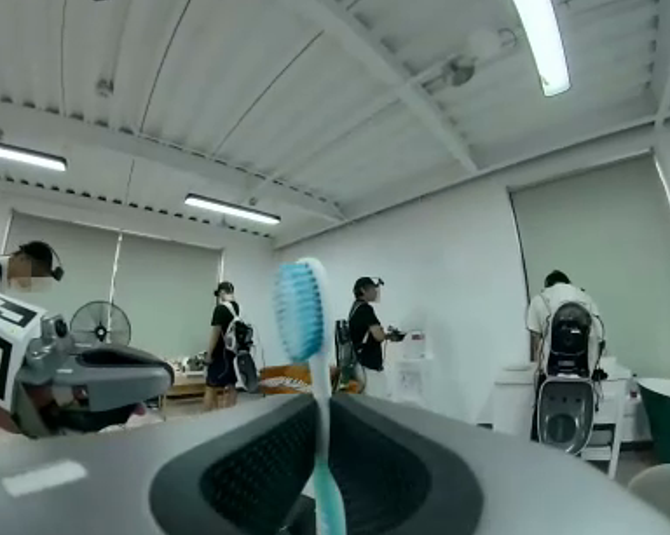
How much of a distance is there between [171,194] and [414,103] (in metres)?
3.070

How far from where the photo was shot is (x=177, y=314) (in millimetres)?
3792

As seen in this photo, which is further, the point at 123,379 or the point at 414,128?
the point at 414,128

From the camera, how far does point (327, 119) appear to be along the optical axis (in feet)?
6.418

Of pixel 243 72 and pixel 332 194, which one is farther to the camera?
pixel 332 194

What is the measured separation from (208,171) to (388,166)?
184.4cm

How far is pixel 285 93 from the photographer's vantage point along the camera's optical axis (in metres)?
1.656

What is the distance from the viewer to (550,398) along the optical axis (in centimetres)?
116.3

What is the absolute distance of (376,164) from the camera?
8.668ft

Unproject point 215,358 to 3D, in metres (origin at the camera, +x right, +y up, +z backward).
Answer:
(-1.283, -0.986, -2.614)

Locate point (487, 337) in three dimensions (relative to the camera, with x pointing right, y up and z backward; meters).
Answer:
(1.459, -0.667, -2.305)

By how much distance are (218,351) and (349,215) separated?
7.751ft

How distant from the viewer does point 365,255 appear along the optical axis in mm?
3488

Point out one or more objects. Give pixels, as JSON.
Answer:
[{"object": "toothbrush", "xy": [321, 466]}]

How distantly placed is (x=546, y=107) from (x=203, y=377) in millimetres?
4827

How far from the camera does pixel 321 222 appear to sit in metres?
4.016

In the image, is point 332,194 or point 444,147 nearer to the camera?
point 444,147

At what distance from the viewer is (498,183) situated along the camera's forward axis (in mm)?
2388
